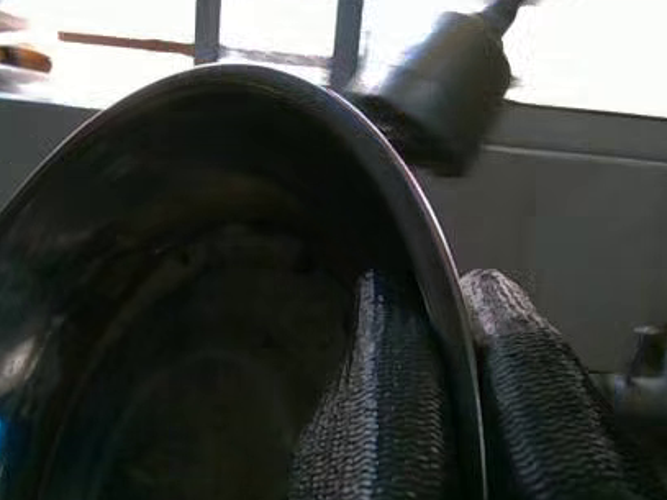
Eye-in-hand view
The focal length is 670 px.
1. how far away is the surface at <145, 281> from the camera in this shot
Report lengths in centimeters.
17.6cm.
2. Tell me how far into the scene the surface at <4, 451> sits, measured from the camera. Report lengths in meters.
0.172m.
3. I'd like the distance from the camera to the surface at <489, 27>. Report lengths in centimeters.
23.7cm.
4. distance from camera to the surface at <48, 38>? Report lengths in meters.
0.678m.
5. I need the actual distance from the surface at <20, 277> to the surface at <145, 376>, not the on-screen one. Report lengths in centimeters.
4.0cm.
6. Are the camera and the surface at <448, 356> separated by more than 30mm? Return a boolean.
True
